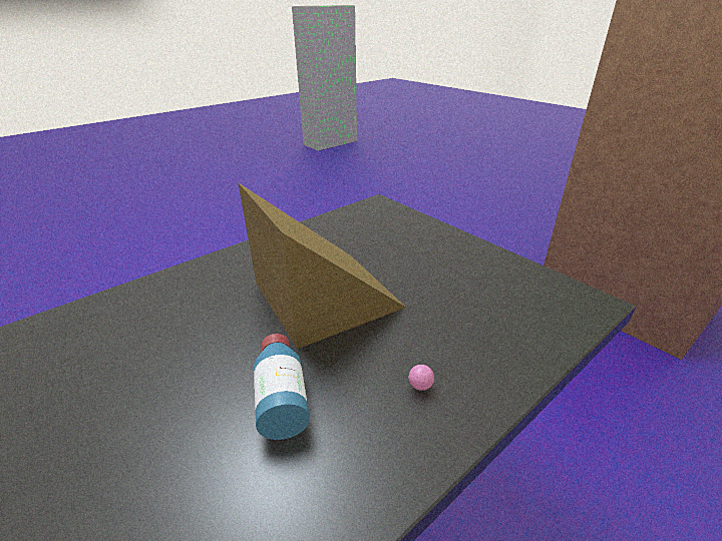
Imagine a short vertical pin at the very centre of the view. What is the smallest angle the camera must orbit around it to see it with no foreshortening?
33 degrees

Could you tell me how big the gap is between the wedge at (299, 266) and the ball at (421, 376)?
10.4 cm

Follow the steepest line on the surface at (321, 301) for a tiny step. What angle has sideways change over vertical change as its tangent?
0 degrees

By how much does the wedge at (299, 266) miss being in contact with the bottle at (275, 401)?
1.4 cm

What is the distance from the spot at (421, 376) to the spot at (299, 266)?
16.6 cm

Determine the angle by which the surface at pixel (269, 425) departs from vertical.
0 degrees

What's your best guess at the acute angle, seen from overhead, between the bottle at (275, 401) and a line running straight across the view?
76 degrees

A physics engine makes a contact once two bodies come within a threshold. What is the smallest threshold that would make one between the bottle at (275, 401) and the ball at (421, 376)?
10.6 cm

